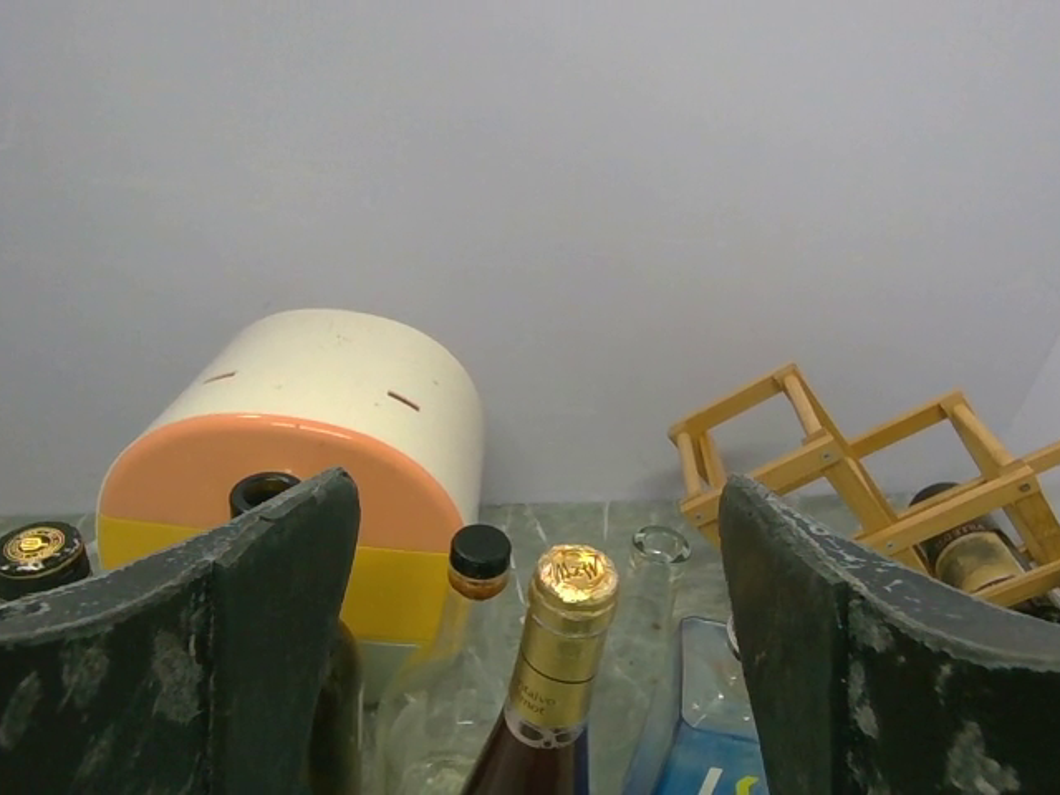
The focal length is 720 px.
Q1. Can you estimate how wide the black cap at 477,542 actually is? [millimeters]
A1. I'd say 28 millimeters.

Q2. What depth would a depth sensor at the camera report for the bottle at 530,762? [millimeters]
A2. It's about 256 millimeters away.

